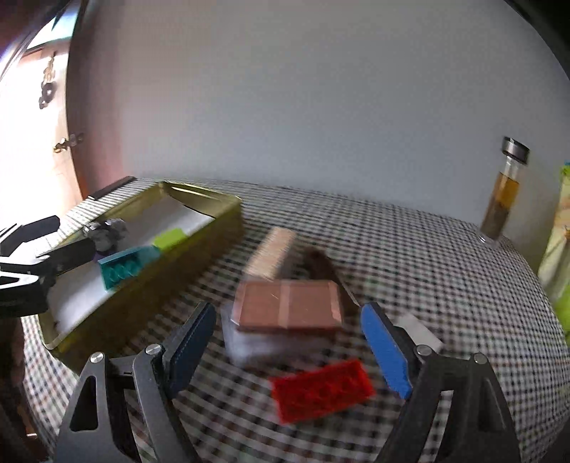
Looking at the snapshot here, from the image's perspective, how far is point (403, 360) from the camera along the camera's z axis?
0.06 m

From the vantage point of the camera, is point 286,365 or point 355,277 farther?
point 355,277

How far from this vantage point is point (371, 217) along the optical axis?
1.064ft

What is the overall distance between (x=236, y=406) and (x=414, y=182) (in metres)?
0.44

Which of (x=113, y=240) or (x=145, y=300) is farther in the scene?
(x=113, y=240)

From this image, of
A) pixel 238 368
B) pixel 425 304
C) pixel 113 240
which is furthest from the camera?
pixel 113 240

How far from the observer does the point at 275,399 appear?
115 mm

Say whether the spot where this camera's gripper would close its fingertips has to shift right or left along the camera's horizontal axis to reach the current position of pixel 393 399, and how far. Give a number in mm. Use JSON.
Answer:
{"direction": "right", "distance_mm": 72}

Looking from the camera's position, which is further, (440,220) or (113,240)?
(440,220)

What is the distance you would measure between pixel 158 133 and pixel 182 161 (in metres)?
0.11

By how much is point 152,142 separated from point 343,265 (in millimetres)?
565

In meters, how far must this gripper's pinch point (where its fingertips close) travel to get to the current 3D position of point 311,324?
0.02

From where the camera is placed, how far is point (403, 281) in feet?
0.68

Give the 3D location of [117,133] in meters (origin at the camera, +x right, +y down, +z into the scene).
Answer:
(-0.527, -0.343, 0.457)

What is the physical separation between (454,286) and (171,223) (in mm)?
385

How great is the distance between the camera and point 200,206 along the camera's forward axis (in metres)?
0.30

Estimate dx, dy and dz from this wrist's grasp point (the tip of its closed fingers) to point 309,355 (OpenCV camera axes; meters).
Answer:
(0.015, 0.045, 0.017)

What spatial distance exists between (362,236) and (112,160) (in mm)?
792

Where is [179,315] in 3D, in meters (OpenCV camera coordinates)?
(-0.095, 0.062, 0.169)

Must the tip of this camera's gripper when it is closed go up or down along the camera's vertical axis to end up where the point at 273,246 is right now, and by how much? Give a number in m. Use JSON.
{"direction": "up", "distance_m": 0.035}

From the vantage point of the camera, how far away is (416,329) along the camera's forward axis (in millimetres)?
144

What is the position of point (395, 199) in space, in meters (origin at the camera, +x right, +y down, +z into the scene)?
(0.213, -0.089, 0.392)

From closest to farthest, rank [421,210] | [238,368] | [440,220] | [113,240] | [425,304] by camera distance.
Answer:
1. [238,368]
2. [425,304]
3. [113,240]
4. [440,220]
5. [421,210]

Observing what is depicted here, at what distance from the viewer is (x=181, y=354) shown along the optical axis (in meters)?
0.07

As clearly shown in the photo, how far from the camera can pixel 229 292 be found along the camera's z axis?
0.635 ft

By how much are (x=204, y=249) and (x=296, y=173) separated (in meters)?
0.28

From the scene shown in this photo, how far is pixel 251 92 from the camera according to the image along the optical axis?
0.35 meters
